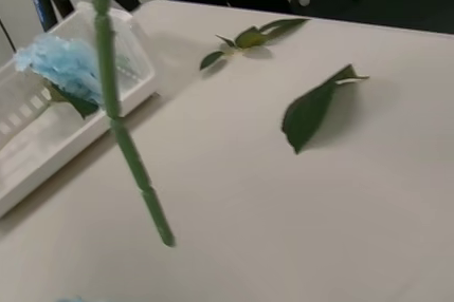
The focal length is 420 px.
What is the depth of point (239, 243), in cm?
35.8
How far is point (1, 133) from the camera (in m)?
0.764
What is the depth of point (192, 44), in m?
0.697
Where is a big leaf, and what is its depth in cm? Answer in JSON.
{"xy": [305, 117], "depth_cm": 41.2}
